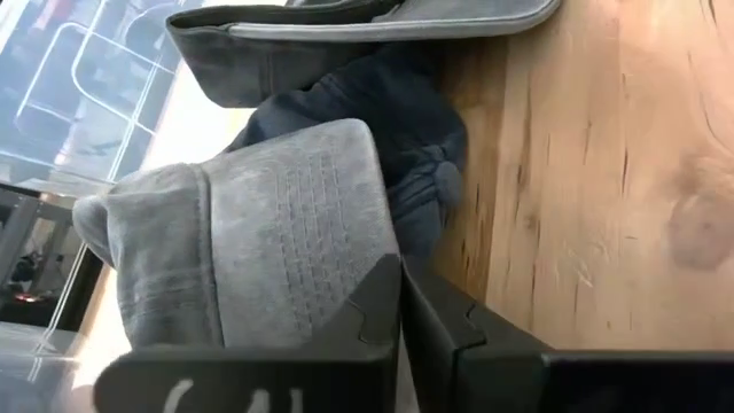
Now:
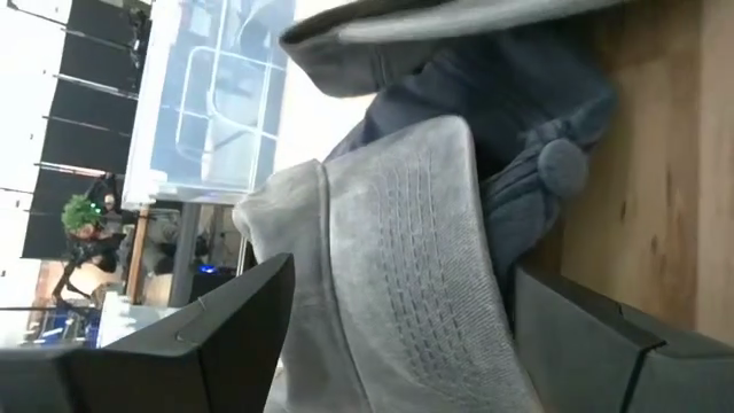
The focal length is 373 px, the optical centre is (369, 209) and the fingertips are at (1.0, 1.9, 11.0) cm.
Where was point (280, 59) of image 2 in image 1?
[169, 62]
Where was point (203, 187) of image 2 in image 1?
[52, 166]
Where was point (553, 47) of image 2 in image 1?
[421, 87]
